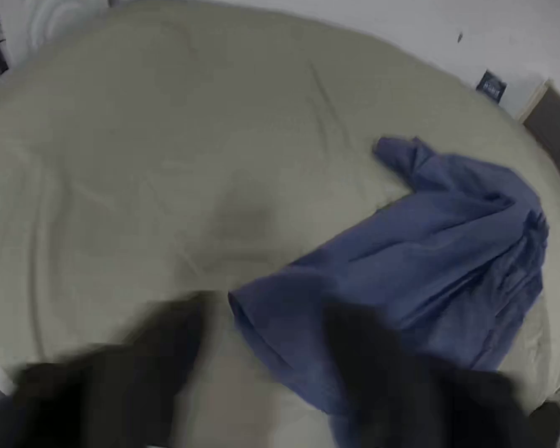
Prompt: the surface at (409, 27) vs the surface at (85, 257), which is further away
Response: the surface at (409, 27)

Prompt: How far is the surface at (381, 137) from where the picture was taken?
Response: approximately 10.3in

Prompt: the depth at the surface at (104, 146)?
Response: approximately 7.3in

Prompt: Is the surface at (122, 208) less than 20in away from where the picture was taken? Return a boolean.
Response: true

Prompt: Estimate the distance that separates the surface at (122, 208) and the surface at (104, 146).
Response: approximately 3.2in

